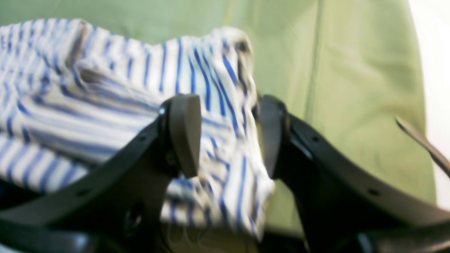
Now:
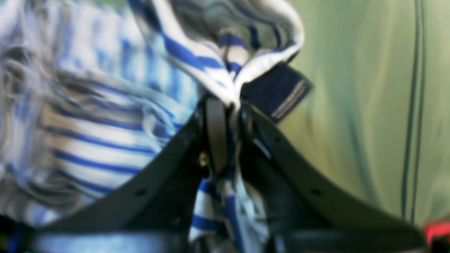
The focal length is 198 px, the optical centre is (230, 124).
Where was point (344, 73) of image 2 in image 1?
[268, 92]
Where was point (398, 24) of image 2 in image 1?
[302, 66]
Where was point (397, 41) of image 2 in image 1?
[301, 76]
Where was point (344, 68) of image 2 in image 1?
[269, 89]
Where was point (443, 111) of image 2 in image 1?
[325, 121]
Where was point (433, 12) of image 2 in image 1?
[322, 62]
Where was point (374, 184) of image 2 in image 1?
hidden
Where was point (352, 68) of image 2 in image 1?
[273, 89]
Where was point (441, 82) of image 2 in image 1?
[324, 103]
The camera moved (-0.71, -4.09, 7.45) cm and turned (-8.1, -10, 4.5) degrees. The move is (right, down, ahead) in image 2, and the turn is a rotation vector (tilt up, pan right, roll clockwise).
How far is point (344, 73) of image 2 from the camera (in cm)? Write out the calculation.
In image 1: (268, 92)
Lens distortion: small
With the camera's turn undone = (268, 92) rotated by (8.1, 10, -4.5) degrees = (304, 55)
Parallax in x = 304 − 344 = -40 px
Pixels from centre = 304 − 230 = 74 px
Depth = (focal length × move right − pixels from centre × move ahead) ÷ parallax = (198 × (-0.71) − 74 × 7.45) ÷ (-40) = (-140.58 − 551.3) ÷ (-40) = -691.88 ÷ (-40) = 17.3 cm
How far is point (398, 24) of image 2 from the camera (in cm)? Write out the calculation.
In image 1: (302, 66)
Lens distortion: small
With the camera's turn undone = (302, 66) rotated by (8.1, 10, -4.5) degrees = (343, 19)
Parallax in x = 343 − 398 = -55 px
Pixels from centre = 343 − 230 = 113 px
Depth = (focal length × move right − pixels from centre × move ahead) ÷ parallax = (198 × (-0.71) − 113 × 7.45) ÷ (-55) = (-140.58 − 841.85) ÷ (-55) = -982.43 ÷ (-55) = 17.9 cm
